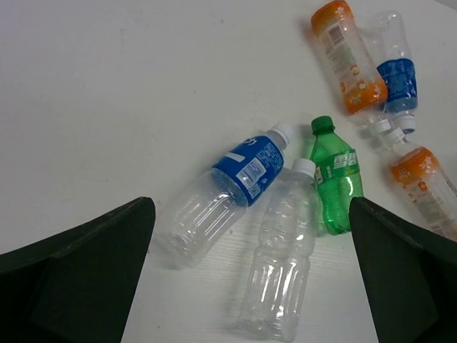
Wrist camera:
Of two statements, 'the orange bottle at (414, 167) is left of the centre' and 'the orange bottle at (414, 167) is right of the centre', which is false, the second or the first?
[a] the first
[b] the second

a

To approach the blue-labelled bottle at (190, 225) from the side away from the orange bottle at (414, 167), do I come in from the left or right, in the camera view?
[a] right
[b] left

b

Scanning this photo from top to bottom, which do you reach first, the blue-labelled bottle at (190, 225) or the orange bottle at (414, 167)?
[a] the blue-labelled bottle
[b] the orange bottle

b

To check whether a tray fits between them, you run a ruler from the green bottle at (338, 179) toward the blue-labelled bottle at (190, 225). Which way in the picture does it point, right or left?
[a] left
[b] right

a

Going from the top of the image toward the bottom, which do you get to later: the orange bottle at (414, 167) or the blue-labelled bottle at (190, 225)?
[a] the blue-labelled bottle
[b] the orange bottle

a

